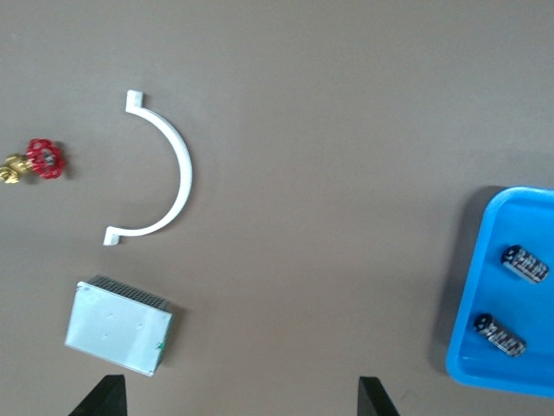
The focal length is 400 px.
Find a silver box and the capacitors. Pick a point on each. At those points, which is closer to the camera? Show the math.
Silver box: pixel (119, 328), depth ≈ 52.6 cm
Capacitors: pixel (526, 261), depth ≈ 47.4 cm
Comparison: 47.4 < 52.6
Closer to the camera: capacitors
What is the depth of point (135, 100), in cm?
47.6
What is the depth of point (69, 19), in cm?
47.5
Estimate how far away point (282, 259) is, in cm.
52.7
